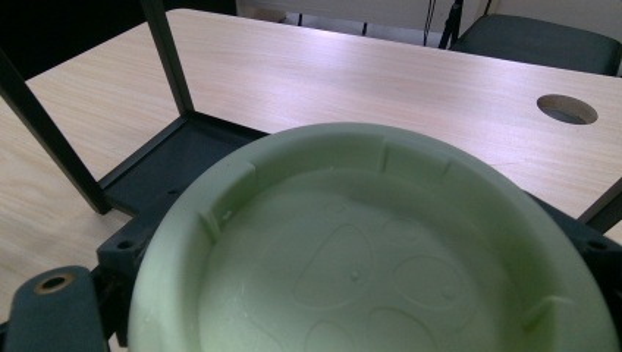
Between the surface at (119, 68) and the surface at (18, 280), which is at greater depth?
The surface at (119, 68)

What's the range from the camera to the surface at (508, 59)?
Around 81.7 centimeters

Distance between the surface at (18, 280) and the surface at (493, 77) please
Around 44.2 centimeters

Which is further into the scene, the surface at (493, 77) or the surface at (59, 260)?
The surface at (493, 77)

